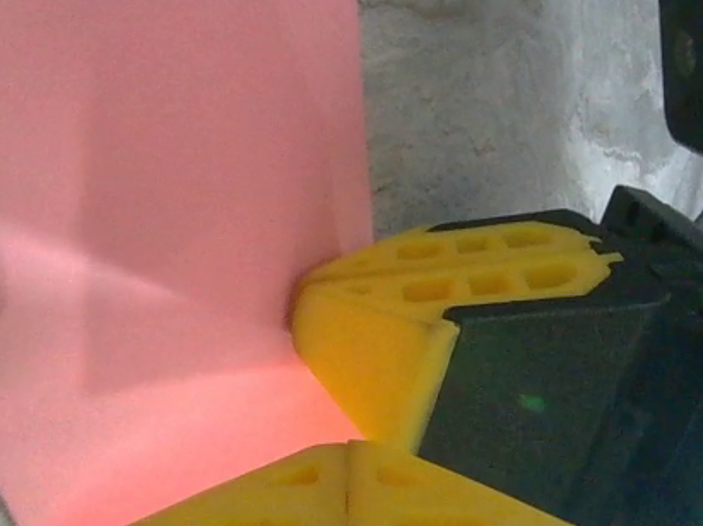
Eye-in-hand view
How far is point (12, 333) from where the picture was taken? 9.9 cm.
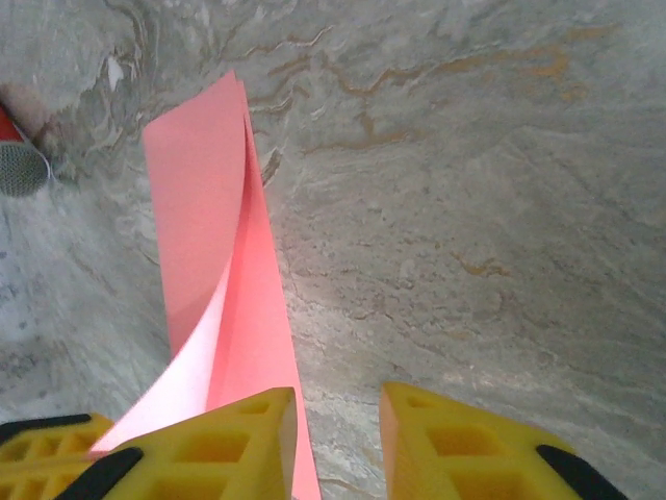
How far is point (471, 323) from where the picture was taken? 11.2 cm.
